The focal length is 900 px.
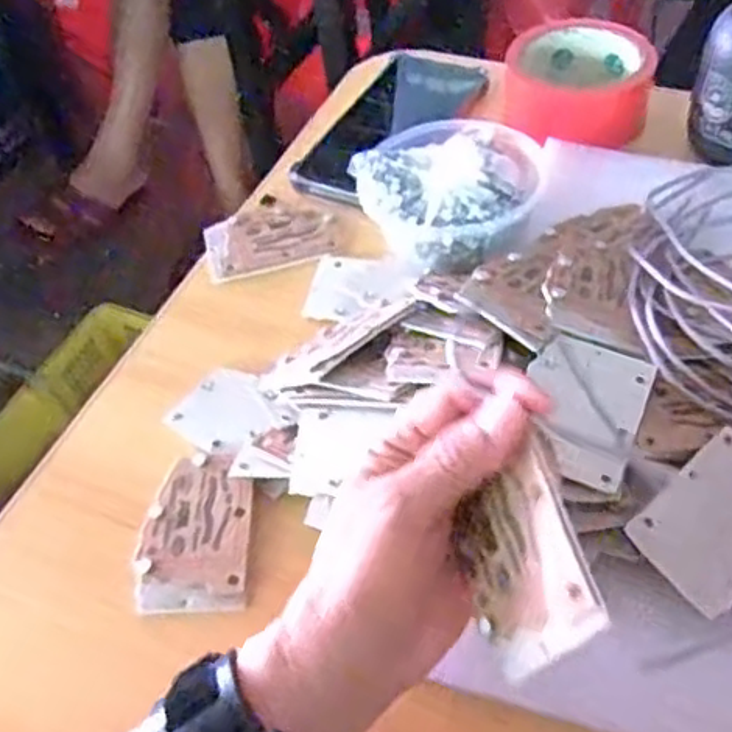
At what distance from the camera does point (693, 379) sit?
0.43 metres

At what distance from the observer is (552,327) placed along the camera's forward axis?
1.448 ft

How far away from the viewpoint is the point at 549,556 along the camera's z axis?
291 millimetres

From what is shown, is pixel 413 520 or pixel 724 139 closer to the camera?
pixel 413 520

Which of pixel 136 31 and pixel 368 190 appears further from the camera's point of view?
pixel 136 31

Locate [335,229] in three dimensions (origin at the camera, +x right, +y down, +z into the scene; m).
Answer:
(-0.019, -0.087, 0.578)

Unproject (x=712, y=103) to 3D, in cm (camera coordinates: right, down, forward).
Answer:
(21.5, -16.3, 55.7)

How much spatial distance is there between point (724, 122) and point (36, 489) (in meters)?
0.46

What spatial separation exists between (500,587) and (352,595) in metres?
0.05

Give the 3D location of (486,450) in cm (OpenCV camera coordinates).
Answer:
(4.2, 3.0, 31.2)

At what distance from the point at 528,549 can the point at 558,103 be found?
39.4 cm

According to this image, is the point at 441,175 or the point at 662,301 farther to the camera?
the point at 441,175

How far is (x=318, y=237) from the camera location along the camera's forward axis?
0.58m

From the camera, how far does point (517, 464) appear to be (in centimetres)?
31.1

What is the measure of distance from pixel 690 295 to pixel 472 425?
0.21 m

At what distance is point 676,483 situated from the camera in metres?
0.40

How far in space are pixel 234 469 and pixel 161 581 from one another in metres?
0.07

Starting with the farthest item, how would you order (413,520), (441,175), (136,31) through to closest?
(136,31), (441,175), (413,520)

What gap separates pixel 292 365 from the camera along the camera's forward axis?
1.554ft

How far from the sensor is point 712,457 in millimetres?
409

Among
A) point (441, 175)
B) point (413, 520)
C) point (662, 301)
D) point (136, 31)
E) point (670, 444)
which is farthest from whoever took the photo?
point (136, 31)

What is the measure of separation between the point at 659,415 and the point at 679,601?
3.52 inches

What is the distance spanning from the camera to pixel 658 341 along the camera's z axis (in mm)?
442
